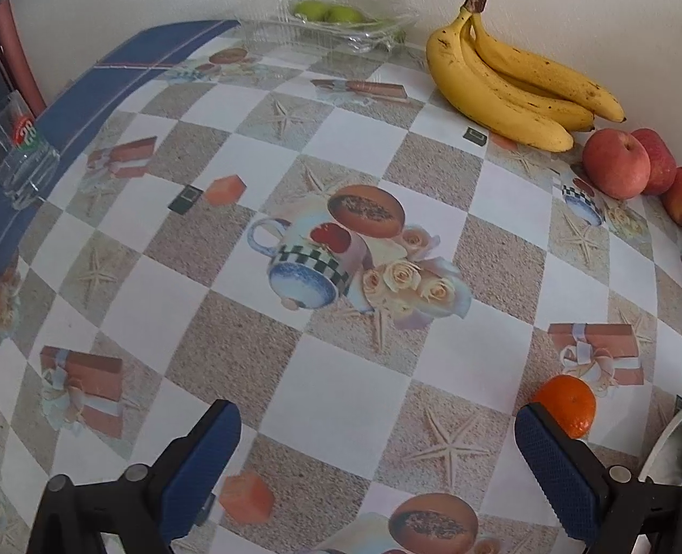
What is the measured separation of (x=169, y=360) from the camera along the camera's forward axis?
6.83 inches

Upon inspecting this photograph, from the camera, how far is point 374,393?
0.554ft

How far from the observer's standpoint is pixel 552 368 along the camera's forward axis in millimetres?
173

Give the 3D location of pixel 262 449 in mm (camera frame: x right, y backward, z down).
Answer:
(-43, -154, 89)

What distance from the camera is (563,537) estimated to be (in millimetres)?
124

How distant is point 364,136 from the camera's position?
247 mm

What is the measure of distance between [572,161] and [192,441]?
1.197 ft

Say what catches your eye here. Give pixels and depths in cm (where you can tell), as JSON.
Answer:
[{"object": "tabletop", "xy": [283, 357], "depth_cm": 17.6}, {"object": "round orange tangerine", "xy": [566, 406], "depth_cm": 13.4}, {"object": "clear glass mug", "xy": [14, 163]}]

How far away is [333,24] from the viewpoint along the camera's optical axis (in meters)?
0.255

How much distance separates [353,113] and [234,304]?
185 millimetres

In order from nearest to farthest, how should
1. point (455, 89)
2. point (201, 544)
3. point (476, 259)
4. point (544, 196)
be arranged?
1. point (201, 544)
2. point (476, 259)
3. point (544, 196)
4. point (455, 89)

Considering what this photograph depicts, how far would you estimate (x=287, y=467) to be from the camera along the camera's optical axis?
0.151 metres

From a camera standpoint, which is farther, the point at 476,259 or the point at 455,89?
the point at 455,89

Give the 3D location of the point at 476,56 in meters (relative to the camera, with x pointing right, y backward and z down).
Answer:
(0.127, -0.258, -0.225)

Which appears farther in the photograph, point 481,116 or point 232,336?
point 481,116

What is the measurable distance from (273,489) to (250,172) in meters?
0.207

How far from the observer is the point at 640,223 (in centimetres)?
23.0

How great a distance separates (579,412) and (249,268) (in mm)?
208
